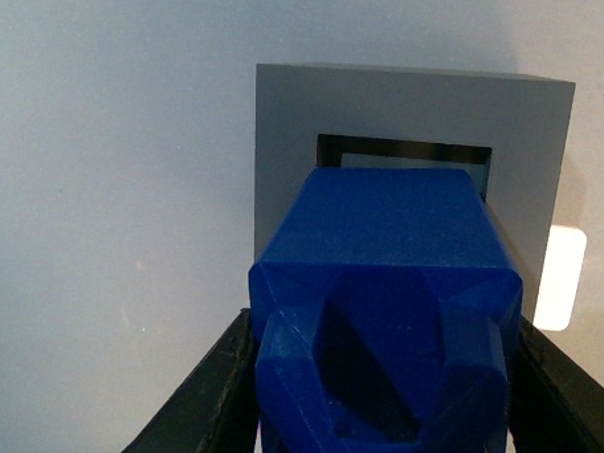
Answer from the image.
In the real scene, the spot at (335, 215) and the spot at (347, 82) are separated by 5.5 cm, point to point.
The z-distance from the camera to the spot at (142, 237) is 27.0 cm.
The spot at (129, 248) and the spot at (142, 237) sit about 1.0 cm from each other.
A straight line from the spot at (323, 395) to the spot at (143, 303) would be 22.6 cm long.
When the spot at (347, 82) and the spot at (335, 215) are compared by camera distance, the farther is the spot at (347, 82).
